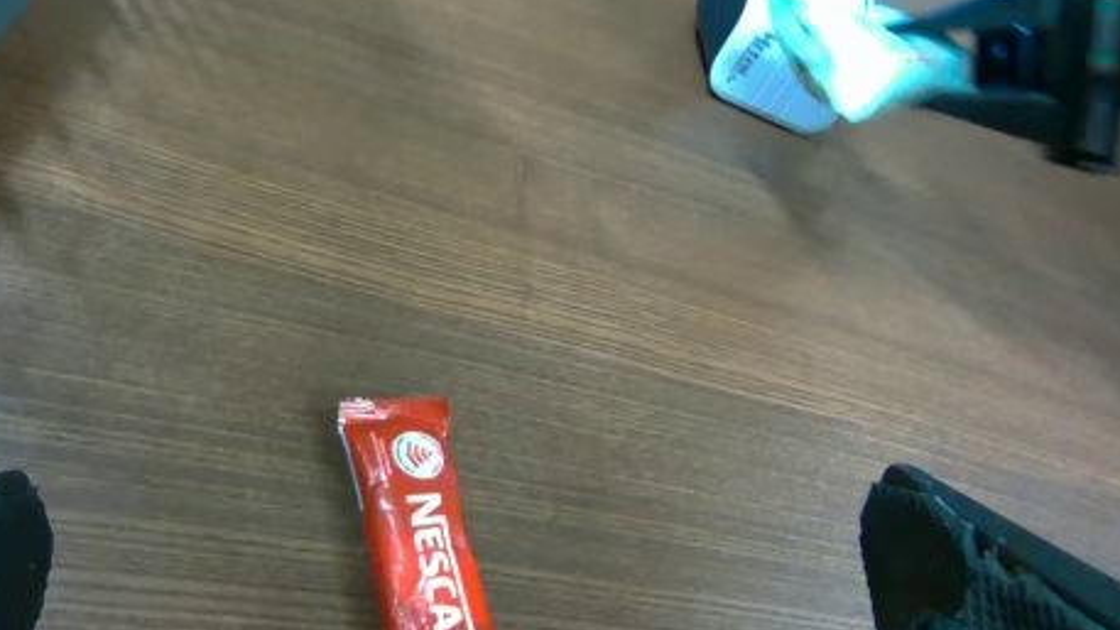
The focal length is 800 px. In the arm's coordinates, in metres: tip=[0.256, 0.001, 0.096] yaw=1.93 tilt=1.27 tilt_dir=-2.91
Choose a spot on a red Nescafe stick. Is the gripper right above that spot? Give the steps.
Red Nescafe stick: at (439, 626)
Where the gripper would land: below the picture
Error right in the picture ~ 0.039 m
Error up in the picture ~ 0.023 m
Picture right, in the arm's axes = (cos(yaw), sin(yaw)) = (cos(1.93), sin(1.93)) = (-0.352, 0.936)
Picture up, in the arm's axes = (-sin(yaw), cos(yaw)) = (-0.936, -0.352)
Move = error right * picture right + error up * picture up = 0.039 * (-0.352, 0.936) + 0.023 * (-0.936, -0.352) = (-0.035, 0.028) m
Target = tip + move = (0.256, 0.001) + (-0.035, 0.028) = (0.221, 0.029) m
Length of the move = sqrt((-0.035)**2 + 0.028**2) = 0.045 m
Lined up (within 0.02 m)? 0.045 >= 0.02, so no
